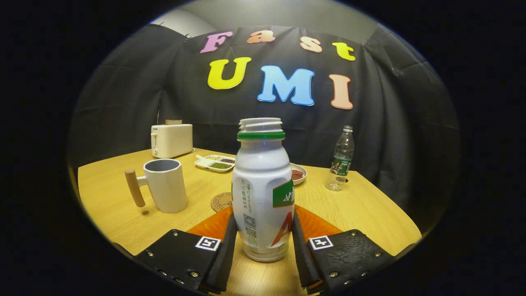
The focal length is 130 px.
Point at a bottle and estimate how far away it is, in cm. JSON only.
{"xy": [261, 174], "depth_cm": 9.1}
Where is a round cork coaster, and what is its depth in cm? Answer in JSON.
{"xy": [222, 200], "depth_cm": 27.7}
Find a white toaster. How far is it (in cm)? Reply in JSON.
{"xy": [172, 143], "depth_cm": 55.2}
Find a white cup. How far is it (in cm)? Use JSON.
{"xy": [163, 180], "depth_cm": 18.1}
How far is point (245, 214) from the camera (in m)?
0.098
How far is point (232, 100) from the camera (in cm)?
80.9
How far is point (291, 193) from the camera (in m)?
0.102
